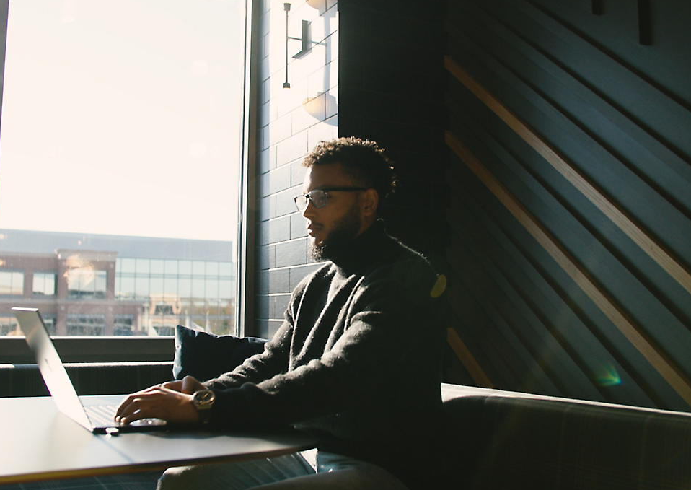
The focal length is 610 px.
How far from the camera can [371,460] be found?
1.42 m

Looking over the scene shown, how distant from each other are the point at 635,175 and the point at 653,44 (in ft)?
1.61

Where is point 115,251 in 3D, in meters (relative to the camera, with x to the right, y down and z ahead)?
(-1.26, 0.04, 3.37)

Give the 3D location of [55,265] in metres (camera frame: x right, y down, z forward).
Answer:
(-1.53, 0.11, 3.23)

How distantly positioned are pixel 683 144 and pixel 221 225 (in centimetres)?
247

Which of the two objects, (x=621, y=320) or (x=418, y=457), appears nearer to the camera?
(x=418, y=457)

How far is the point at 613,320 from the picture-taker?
234 centimetres

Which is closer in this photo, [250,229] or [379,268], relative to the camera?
[379,268]

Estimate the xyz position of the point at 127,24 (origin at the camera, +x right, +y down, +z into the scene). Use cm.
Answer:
(-124, -125, 349)

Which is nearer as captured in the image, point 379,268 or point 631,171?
point 379,268

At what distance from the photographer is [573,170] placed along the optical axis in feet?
8.28

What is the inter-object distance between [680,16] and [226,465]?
2162 mm

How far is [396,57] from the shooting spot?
3.11 m

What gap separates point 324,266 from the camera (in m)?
2.01

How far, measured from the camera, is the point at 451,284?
3155mm

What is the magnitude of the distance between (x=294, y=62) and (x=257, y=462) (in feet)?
7.73

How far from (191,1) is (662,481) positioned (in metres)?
3.50

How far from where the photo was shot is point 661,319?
86.4 inches

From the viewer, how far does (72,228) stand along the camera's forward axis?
3.27 meters

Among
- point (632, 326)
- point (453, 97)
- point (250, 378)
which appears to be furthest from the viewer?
point (453, 97)

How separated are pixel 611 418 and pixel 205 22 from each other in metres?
3.28

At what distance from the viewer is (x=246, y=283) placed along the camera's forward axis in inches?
142

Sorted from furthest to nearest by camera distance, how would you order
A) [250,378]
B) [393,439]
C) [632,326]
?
[632,326]
[250,378]
[393,439]
